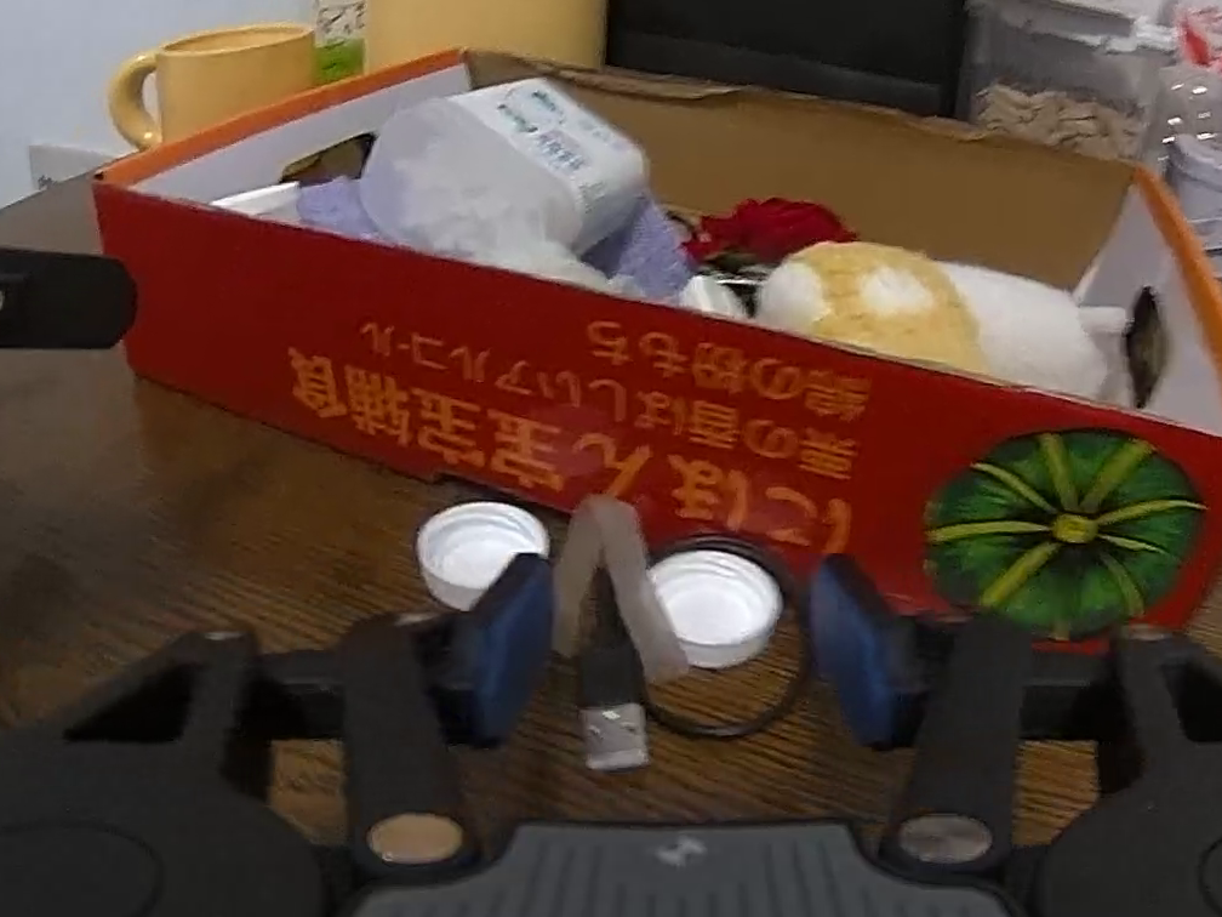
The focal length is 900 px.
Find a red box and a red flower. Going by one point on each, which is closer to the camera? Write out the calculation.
Red box: pixel (1077, 517), depth ≈ 17.2 cm
Red flower: pixel (766, 227), depth ≈ 28.4 cm
Comparison: 17.2 < 28.4
Closer: red box
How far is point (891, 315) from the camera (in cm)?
22.6
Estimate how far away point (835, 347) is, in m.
0.173
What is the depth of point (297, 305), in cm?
22.0
